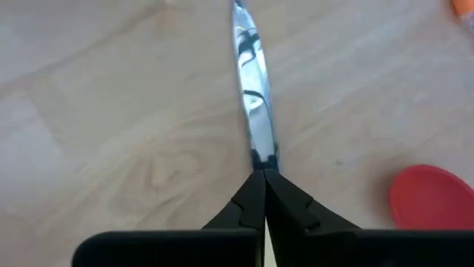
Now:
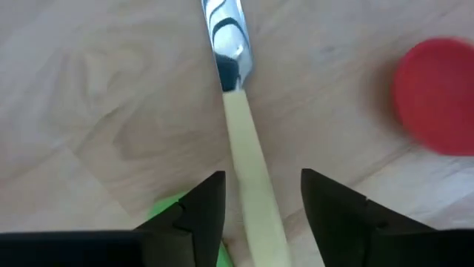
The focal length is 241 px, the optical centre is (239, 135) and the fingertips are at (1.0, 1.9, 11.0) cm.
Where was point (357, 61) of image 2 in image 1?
[361, 172]
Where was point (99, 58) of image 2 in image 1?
[164, 159]
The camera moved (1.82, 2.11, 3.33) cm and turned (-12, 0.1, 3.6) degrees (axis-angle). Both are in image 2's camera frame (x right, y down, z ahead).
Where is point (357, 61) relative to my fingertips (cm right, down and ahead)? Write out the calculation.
Same point in image 1: (361, 172)
Lens distortion: small
Without the rotation = (361, 172) rotated by (12, -0.1, -3.6) degrees = (360, 114)
Shift in y = 114 - 61 = 53 px
Pixels from centre = 114 - 135 = -21 px
Depth = (focal length * move down - pixels from centre * move ahead) / shift = (241 * 2.11 - (-21) * 3.33) / 53 = (508.51 - (-69.93)) / 53 = 578.44 / 53 = 10.9 cm
Right of the camera = (x - centre x) * depth / focal length = (357 - 239) * 10.9 / 241 = 5.3 cm
Down from the camera = (y - centre y) * depth / focal length = (61 - 135) * 10.9 / 241 = -3.3 cm
From the fingertips = (right, down, depth) - fingertips = (5.3, -3.3, 10.9) - (1.0, 1.9, 11.0) = (4.3, -5.2, -0.1) cm
Would closing now pinch that exact spot? no
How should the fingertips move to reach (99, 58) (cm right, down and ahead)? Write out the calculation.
Same point in image 1: (164, 159)
Lens distortion: small
Without the rotation = (164, 159) rotated by (12, -0.1, -3.6) degrees = (164, 113)
Shift in x = 164 - 99 = 65 px
Pixels from centre = 164 - 239 = -75 px
Depth = (focal length * move right - pixels from centre * move ahead) / shift = (241 * 1.82 - (-75) * 3.33) / 65 = (438.62 - (-249.75)) / 65 = 688.37 / 65 = 10.6 cm
Right of the camera = (x - centre x) * depth / focal length = (99 - 239) * 10.6 / 241 = -6.2 cm
Down from the camera = (y - centre y) * depth / focal length = (58 - 135) * 10.6 / 241 = -3.4 cm
From the fingertips = (right, down, depth) - fingertips = (-6.2, -3.4, 10.6) - (1.0, 1.9, 11.0) = (-7.2, -5.3, -0.4) cm
Would closing now pinch that exact spot? no
